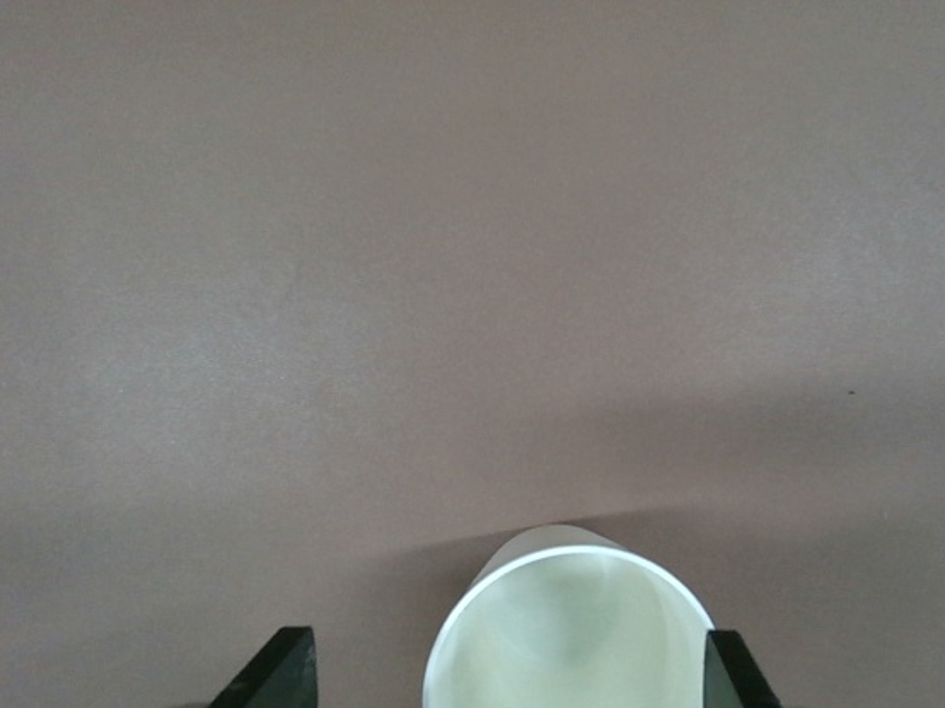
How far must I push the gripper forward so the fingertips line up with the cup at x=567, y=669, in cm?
Close to 7.6 centimetres.
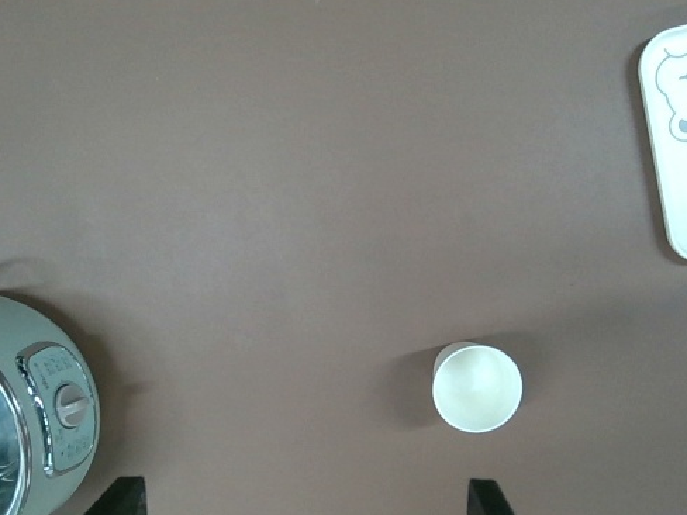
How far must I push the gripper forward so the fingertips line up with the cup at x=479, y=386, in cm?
Close to 33.4 centimetres.
